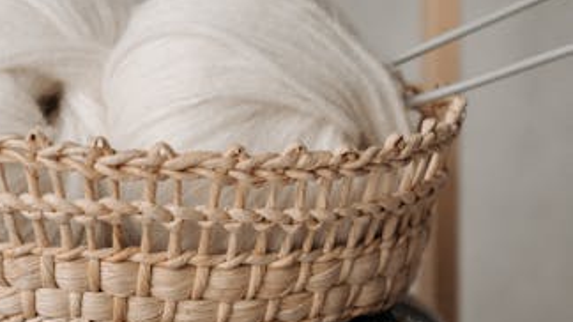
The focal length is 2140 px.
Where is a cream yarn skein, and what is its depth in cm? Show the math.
Location: (246, 69)
Endpoints: (108, 59), (398, 84)
Apparent size = sqrt((398 - 108)**2 + (84 - 59)**2) = 291 px
Real size ~ 8.7 cm
Depth = focal length * real size / apparent size = 2140 * 8.7 / 291 = 64.0 cm
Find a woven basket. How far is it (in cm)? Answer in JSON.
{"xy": [142, 227], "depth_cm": 62.3}
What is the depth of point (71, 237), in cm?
62.8
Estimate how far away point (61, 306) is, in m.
0.634
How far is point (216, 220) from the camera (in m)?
0.615
